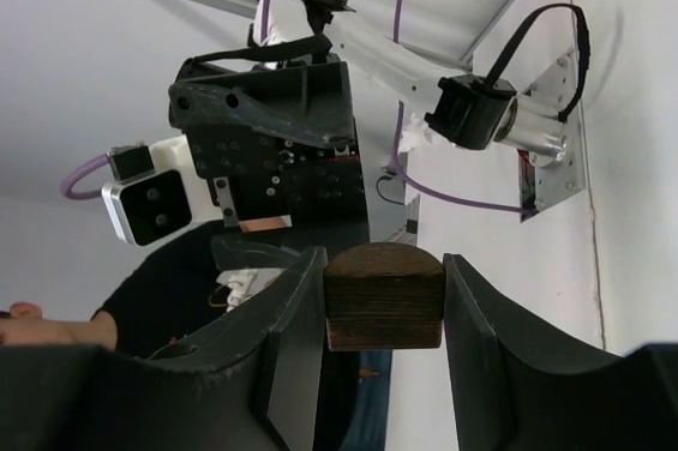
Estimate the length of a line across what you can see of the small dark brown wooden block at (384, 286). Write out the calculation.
Real span ~ 3.2 cm
Opposite edges: (383, 244), (387, 348)
Span in pixels = sqrt((387 - 383)**2 + (348 - 244)**2) = 104 px
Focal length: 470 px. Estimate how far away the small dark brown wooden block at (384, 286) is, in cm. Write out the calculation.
Depth = focal length * real span / span in pixels = 470 * 3.2 / 104 = 14.5 cm
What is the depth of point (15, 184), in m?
1.920
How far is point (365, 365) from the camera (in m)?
1.203
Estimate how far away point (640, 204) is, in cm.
45.6
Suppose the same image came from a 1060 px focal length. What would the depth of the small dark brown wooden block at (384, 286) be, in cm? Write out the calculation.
Depth = focal length * real span / span in pixels = 1060 * 3.2 / 104 = 32.6 cm
